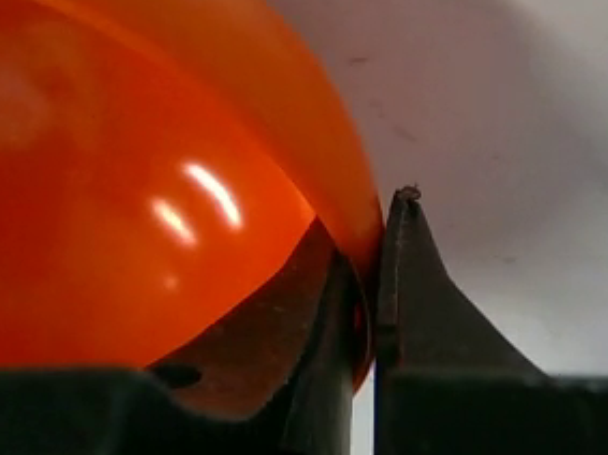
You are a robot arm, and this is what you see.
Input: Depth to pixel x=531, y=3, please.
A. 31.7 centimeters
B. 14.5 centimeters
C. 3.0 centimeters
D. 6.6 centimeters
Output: B.
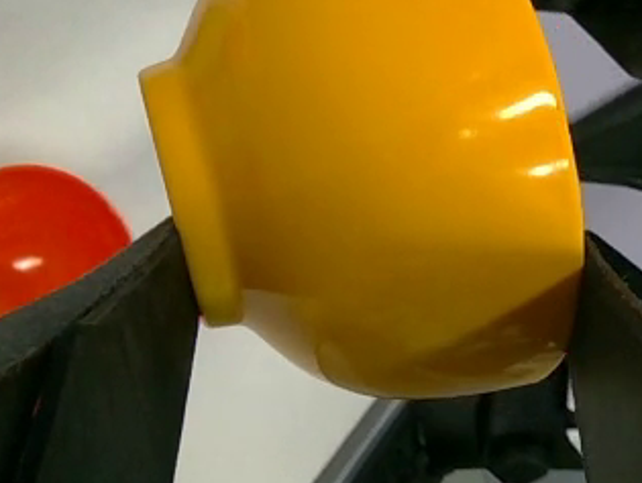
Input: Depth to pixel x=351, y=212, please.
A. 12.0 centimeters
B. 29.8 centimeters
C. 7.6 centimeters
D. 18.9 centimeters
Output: A.
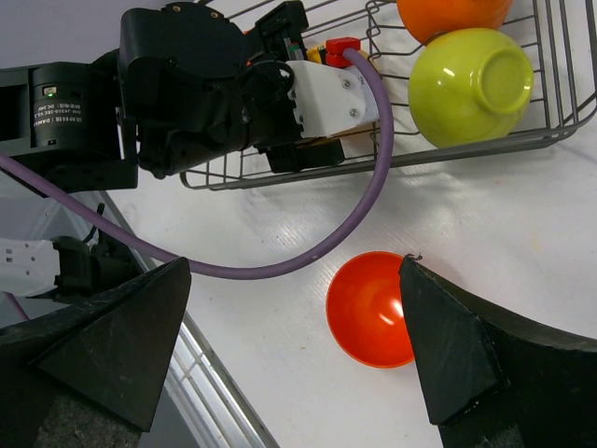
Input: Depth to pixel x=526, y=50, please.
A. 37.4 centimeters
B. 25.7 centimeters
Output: A.
